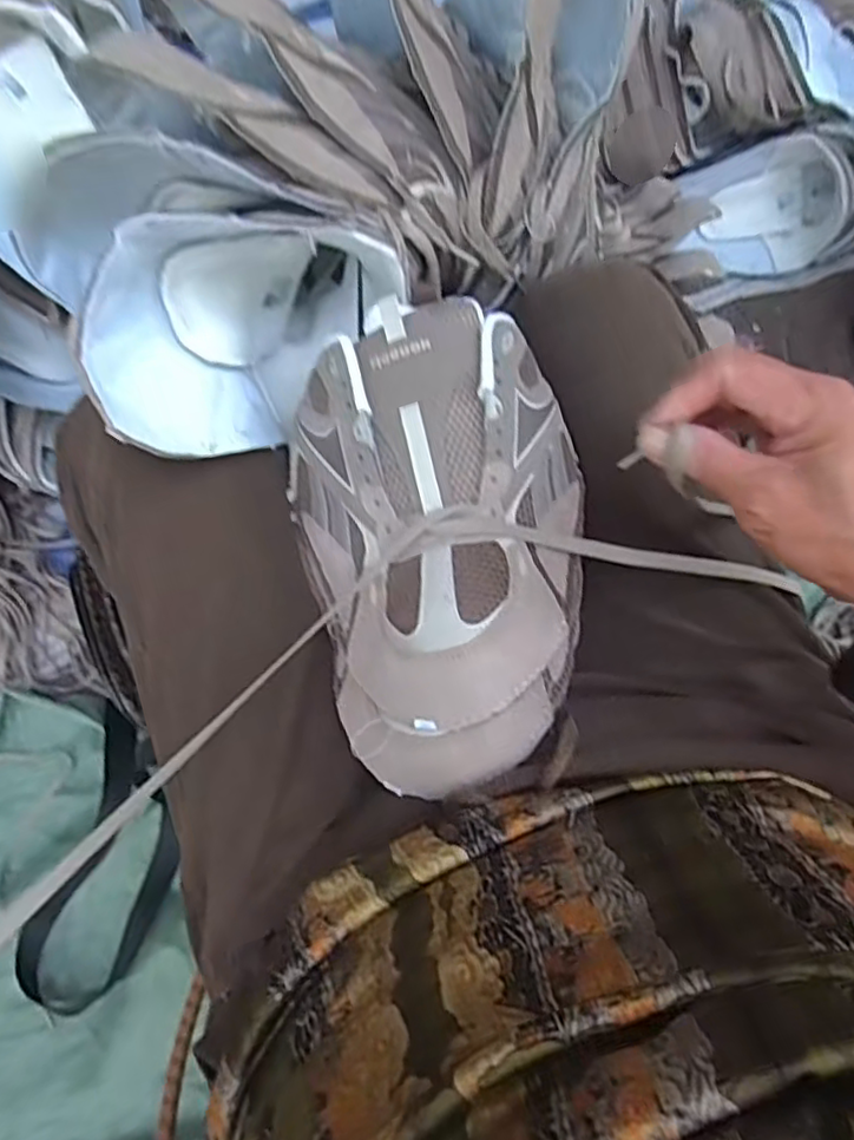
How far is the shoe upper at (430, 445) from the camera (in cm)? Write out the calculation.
Opposite edges: (385, 301), (494, 782)
Actual size: about 25.0 cm
Apparent size = sqrt((494 - 385)^2 + (782 - 301)^2) = 493 px
Focal length: about 730 px
Depth = focal length * actual size / apparent size = 730 * 25.0 / 493 = 37.0 cm
